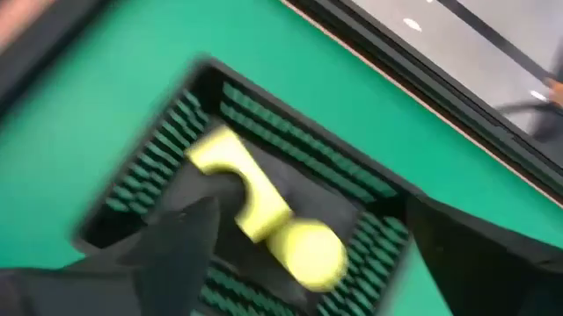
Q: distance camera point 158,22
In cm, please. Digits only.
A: 19.7
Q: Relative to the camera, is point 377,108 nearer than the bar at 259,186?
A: No.
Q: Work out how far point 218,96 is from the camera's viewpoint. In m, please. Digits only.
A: 0.170
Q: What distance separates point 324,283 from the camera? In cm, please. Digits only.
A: 13.9
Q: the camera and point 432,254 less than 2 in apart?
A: No.
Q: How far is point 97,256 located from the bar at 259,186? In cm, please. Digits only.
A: 10.6
